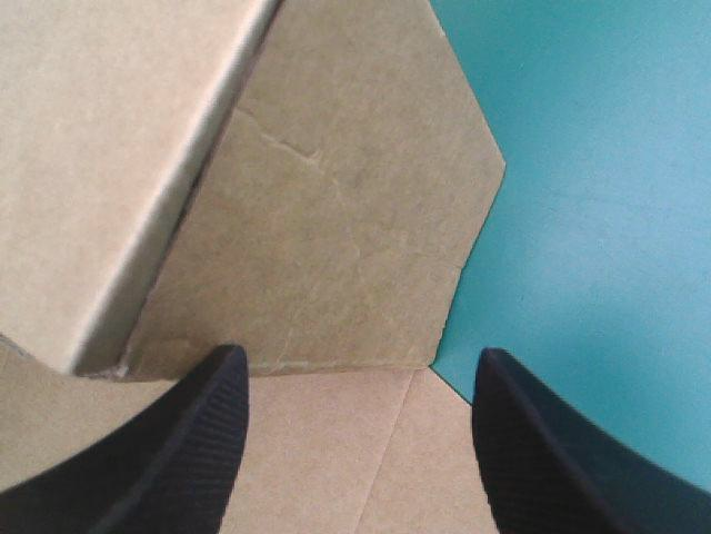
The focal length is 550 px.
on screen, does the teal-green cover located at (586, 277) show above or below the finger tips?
above

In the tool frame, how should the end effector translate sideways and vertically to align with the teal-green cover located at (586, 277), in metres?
right: 0.098 / down: 0.026

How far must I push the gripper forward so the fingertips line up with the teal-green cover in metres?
0.115

